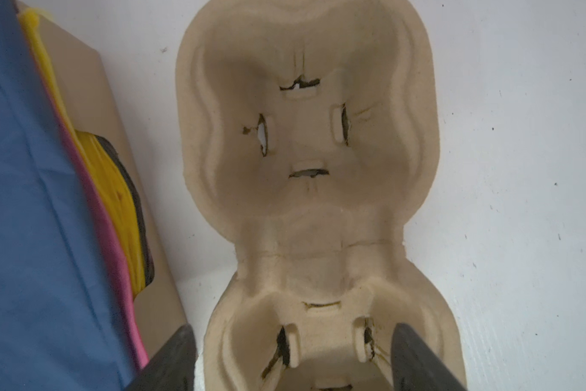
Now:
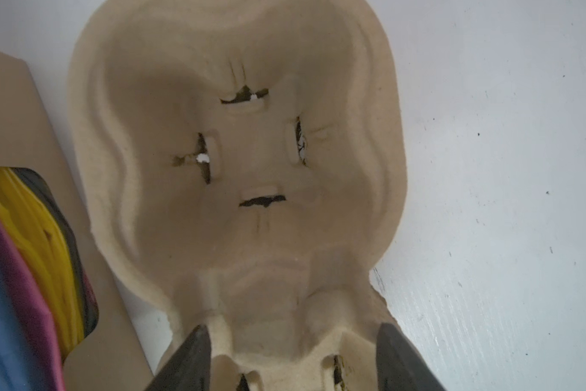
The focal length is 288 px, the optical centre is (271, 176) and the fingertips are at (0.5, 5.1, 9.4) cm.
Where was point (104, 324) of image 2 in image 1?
[158, 280]
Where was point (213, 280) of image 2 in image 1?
[270, 226]
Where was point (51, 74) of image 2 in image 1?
[118, 64]
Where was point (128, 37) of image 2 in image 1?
[222, 27]
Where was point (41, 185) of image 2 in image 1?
[114, 154]
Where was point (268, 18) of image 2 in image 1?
[329, 16]
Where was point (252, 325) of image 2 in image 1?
[303, 260]
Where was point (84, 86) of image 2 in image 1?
[189, 62]
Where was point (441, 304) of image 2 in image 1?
[456, 283]
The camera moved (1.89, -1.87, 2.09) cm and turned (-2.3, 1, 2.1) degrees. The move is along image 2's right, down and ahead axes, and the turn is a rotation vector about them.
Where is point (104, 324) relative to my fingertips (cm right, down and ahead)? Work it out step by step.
Same point in image 1: (158, 280)
Lens distortion: small
With the camera's turn undone = (158, 280) rotated by (2.3, -1, -2.1) degrees = (157, 272)
Parallax in x = 157 − 104 = 53 px
Pixels from centre = 157 − 271 = -114 px
Depth = (focal length × move right − pixels from centre × move ahead) / parallax = (288 × 1.89 − (-114) × 2.09) / 53 = (544.32 − (-238.26)) / 53 = 782.58 / 53 = 14.8 cm
Right of the camera ≈ -8.7 cm
Down from the camera ≈ 7.1 cm
Offset = (right, down, depth) − fingertips = (-8.7, 7.1, 14.8) − (0.5, 5.1, 9.4) = (-9.2, 2.0, 5.4) cm
Between the fingers? no
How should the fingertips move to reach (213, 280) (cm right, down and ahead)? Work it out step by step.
Same point in image 1: (270, 226)
Lens distortion: small
With the camera's turn undone = (270, 226) rotated by (2.3, -1, -2.1) degrees = (267, 214)
Parallax in y = 214 − 280 = -66 px
Pixels from centre = 214 − 176 = 38 px
Depth = (focal length × move down − pixels from centre × move ahead) / parallax = (288 × (-1.87) − 38 × 2.09) / (-66) = (-538.56 − 79.42) / (-66) = -617.98 / (-66) = 9.4 cm
Right of the camera ≈ -1.9 cm
Down from the camera ≈ 3.2 cm
Offset = (right, down, depth) − fingertips = (-1.9, 3.2, 9.4) − (0.5, 5.1, 9.4) = (-2.4, -1.9, 0.0) cm
Between the fingers? maybe
